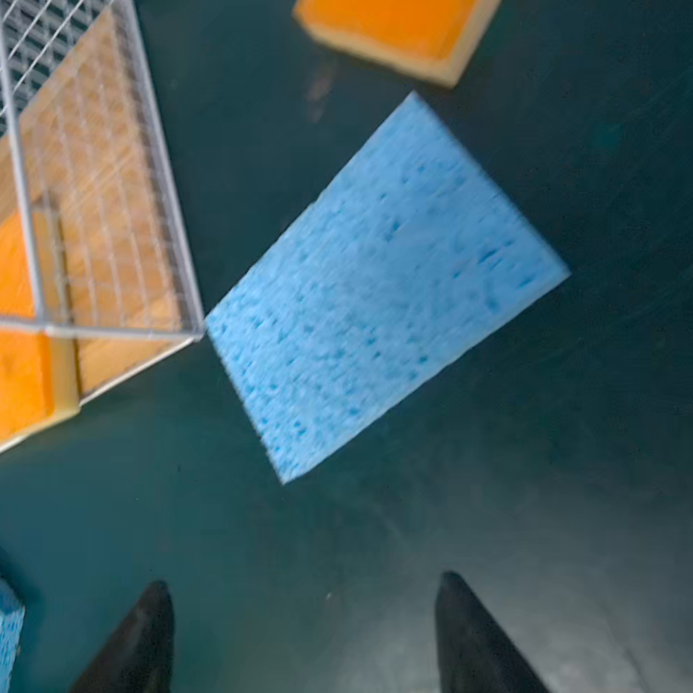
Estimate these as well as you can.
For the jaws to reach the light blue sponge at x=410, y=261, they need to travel 4 cm to the right, 3 cm up and 9 cm forward.
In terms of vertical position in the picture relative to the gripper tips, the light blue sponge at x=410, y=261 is further up.
